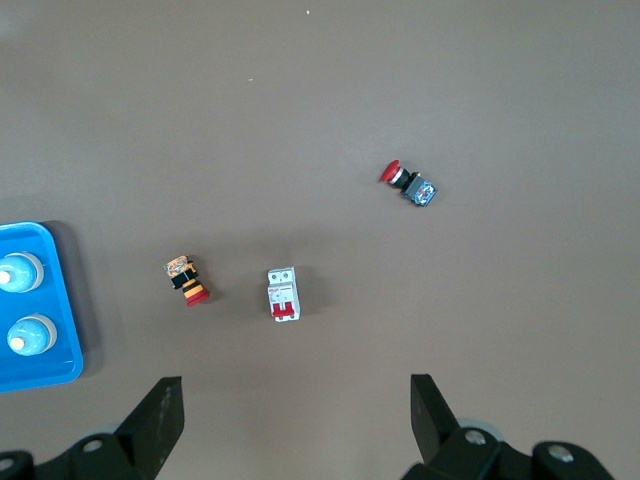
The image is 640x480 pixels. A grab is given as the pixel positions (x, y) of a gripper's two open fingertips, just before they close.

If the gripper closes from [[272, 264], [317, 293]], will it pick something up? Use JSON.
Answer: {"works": false, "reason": "slips"}

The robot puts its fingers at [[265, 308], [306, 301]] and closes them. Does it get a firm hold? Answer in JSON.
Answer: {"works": true}

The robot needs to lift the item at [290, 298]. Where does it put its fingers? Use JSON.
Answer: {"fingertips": [[265, 295], [302, 291]]}

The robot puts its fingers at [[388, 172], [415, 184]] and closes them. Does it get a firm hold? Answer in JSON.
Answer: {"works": false, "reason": "too_narrow"}

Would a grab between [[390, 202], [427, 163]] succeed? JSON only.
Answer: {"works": true}

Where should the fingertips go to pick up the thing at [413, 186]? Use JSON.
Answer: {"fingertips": [[397, 198], [419, 168]]}

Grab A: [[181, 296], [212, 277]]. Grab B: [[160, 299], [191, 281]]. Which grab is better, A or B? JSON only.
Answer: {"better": "A", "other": "finger_hits_object"}

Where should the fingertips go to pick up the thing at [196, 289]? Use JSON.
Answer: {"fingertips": [[179, 292], [203, 267]]}

